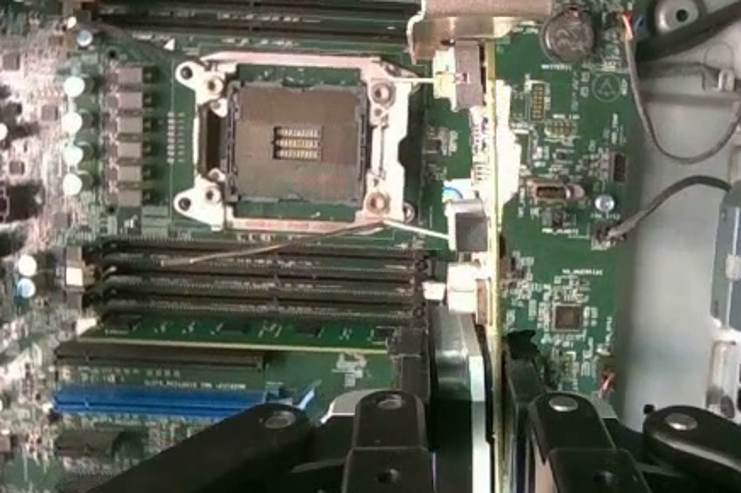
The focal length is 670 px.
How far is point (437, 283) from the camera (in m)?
0.279
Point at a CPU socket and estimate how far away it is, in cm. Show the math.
Location: (294, 145)
Edge pixels: (195, 138), (397, 147)
Apparent size = sqrt((397 - 195)^2 + (147 - 138)^2) = 202 px
True size ≈ 8.5 cm
Distance from the camera = focal length * true size / apparent size = 670 * 8.5 / 202 = 28.2 cm
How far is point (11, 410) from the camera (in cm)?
29.5
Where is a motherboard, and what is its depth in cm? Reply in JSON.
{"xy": [565, 165], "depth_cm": 29.1}
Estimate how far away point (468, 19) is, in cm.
12.5
